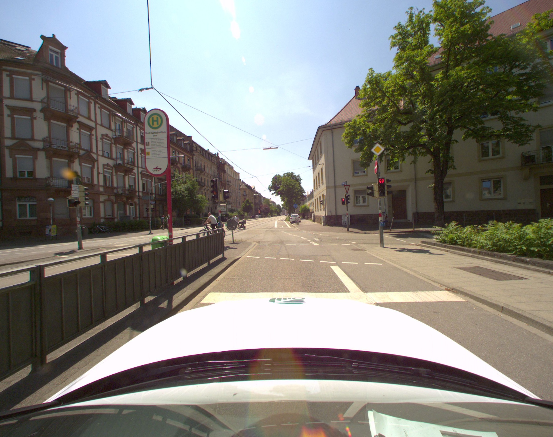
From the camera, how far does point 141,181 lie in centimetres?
3359

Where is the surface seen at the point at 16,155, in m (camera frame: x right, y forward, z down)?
(-23.67, 20.84, -5.65)

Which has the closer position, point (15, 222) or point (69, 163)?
point (15, 222)

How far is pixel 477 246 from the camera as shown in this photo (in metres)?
6.83

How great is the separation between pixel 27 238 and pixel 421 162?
119ft

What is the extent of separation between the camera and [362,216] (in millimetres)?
21658

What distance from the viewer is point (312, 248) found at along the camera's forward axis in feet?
32.1

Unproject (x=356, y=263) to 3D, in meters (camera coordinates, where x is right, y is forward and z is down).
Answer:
(2.48, 6.75, 1.36)

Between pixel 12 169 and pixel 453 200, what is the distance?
1527 inches

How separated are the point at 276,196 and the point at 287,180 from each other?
14.2m

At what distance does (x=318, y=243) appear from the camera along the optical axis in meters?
11.6

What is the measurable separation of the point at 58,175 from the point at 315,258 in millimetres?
27764

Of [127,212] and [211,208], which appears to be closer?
[127,212]

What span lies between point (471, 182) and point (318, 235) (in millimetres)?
13196

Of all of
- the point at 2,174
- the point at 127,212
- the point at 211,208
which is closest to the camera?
the point at 2,174

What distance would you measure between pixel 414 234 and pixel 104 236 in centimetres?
2680

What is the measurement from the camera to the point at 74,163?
77.0 feet

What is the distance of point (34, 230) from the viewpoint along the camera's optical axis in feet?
69.6

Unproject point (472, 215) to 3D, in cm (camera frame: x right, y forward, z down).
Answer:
(1561, 1699, -25)

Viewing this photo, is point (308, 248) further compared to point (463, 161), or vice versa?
point (463, 161)

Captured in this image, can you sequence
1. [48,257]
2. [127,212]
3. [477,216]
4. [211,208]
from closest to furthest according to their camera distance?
1. [48,257]
2. [477,216]
3. [127,212]
4. [211,208]

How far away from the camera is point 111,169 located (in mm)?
28353

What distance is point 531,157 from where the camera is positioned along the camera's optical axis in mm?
14212
